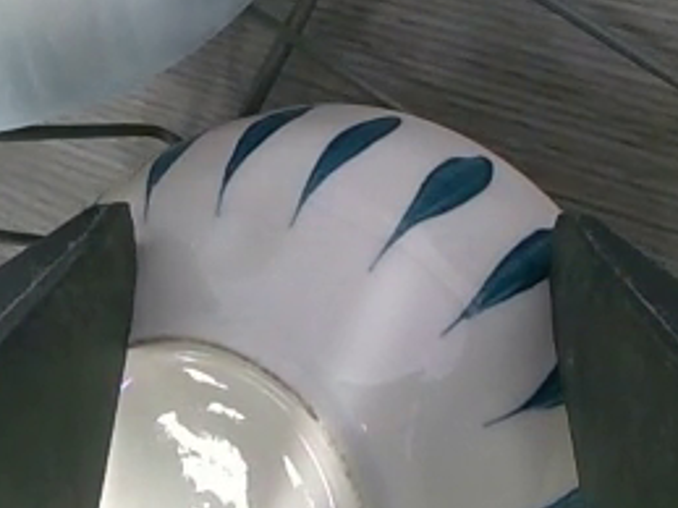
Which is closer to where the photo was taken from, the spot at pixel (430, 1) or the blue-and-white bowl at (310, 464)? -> the blue-and-white bowl at (310, 464)
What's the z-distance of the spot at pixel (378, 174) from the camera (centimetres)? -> 13.9 centimetres
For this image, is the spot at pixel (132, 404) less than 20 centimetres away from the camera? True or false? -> true
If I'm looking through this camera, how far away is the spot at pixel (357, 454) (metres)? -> 0.129 metres
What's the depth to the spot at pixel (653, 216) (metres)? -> 0.188 metres
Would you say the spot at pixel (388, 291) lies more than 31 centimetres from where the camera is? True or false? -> false
